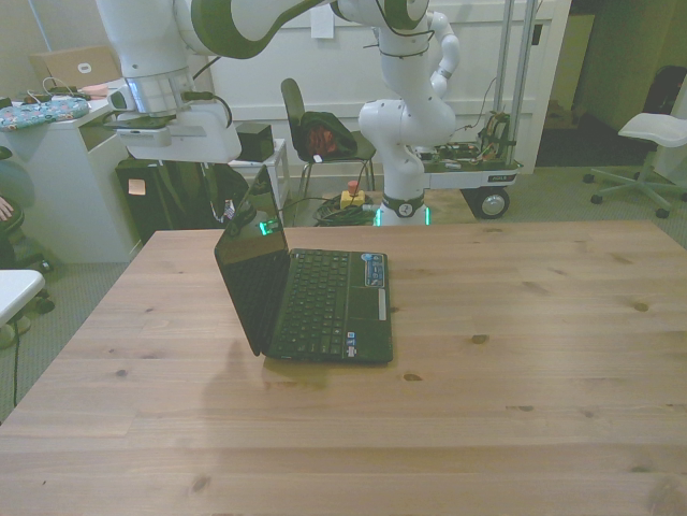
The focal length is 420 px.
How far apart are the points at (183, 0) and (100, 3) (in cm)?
9.6
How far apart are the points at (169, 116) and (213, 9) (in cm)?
15.8
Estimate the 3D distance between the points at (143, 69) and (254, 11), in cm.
16.2
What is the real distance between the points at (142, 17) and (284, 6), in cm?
18.1
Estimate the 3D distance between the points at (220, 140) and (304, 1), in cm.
22.9
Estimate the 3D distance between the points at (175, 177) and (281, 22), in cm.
29.2
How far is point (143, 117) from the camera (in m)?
0.61
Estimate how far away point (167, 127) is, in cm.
61.2
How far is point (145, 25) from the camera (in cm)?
52.0
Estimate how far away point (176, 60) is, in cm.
56.1
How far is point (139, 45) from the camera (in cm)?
52.9
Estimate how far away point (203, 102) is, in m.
0.58
